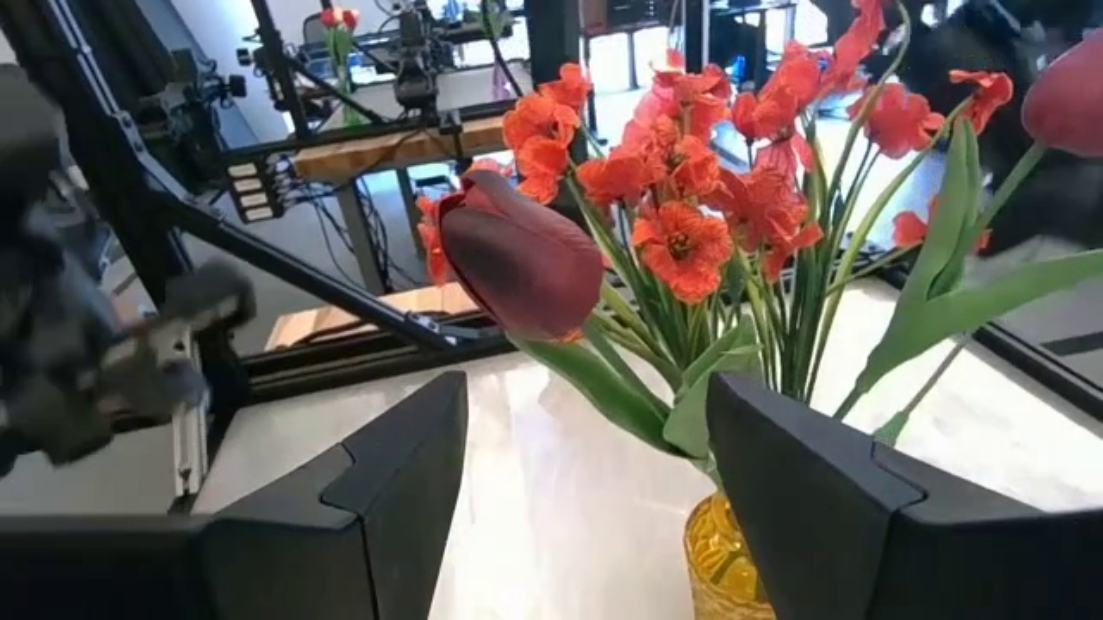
(1) Which side of the bloom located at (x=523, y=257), left or right in the camera view, faces away from the leaf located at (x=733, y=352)?
Solution: left
(2) Would sliding the bloom rightward in the image start closing the horizontal gap to the leaf?
Solution: yes
